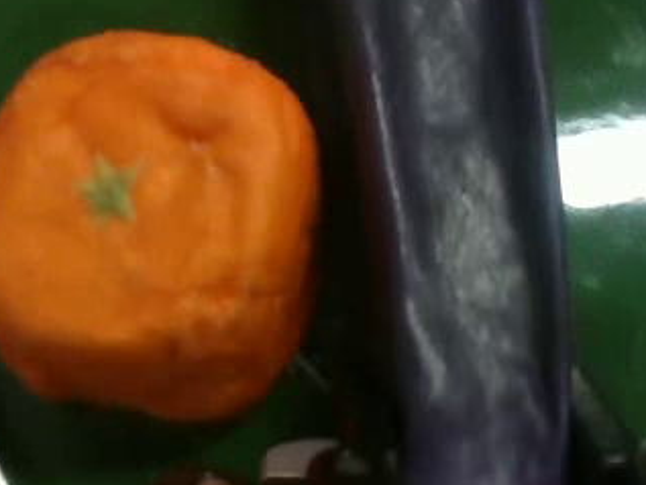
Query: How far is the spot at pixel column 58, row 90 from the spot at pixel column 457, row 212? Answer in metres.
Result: 0.070
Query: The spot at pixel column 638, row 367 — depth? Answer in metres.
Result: 0.232
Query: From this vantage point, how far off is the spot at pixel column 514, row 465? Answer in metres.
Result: 0.167
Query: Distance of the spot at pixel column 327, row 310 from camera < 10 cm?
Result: no
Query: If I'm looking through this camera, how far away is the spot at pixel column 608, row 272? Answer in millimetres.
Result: 234
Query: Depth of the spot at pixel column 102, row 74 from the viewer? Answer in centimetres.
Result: 20.1
